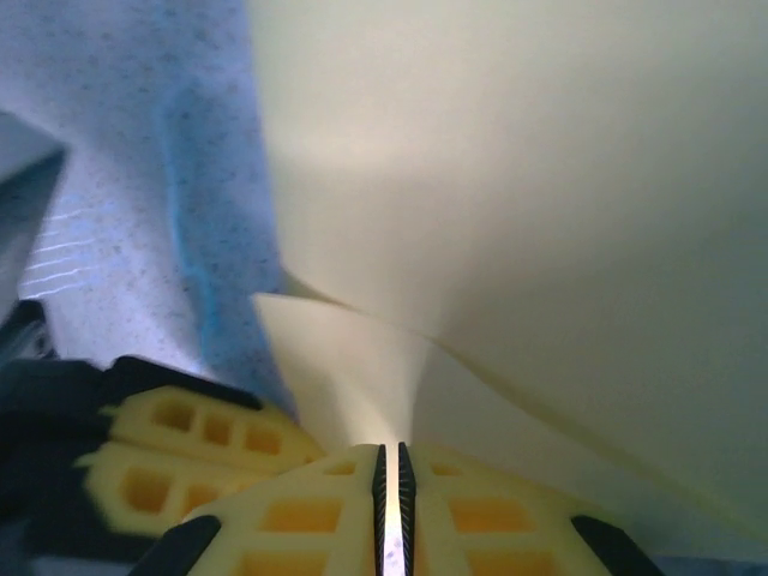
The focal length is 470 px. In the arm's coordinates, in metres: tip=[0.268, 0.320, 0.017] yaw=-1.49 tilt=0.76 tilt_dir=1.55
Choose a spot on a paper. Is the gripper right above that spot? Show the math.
Paper: at (366, 381)
Where the gripper would land: (416, 448)
Offset right in the picture ~ -0.015 m
Offset up in the picture ~ 0.010 m
Picture right, in the arm's axes = (cos(yaw), sin(yaw)) = (cos(-1.49), sin(-1.49)) = (0.081, -0.997)
Picture up, in the arm's axes = (-sin(yaw), cos(yaw)) = (0.997, 0.081)
Move = offset right * picture right + offset up * picture up = -0.015 * (0.081, -0.997) + 0.010 * (0.997, 0.081) = (0.009, 0.016) m
Goal = tip + move = (0.268, 0.320) + (0.009, 0.016) = (0.277, 0.336) m
Length of the move = sqrt(0.009**2 + 0.016**2) = 0.018 m
Lined up (within 0.02 m)? 0.018 < 0.02, so yes
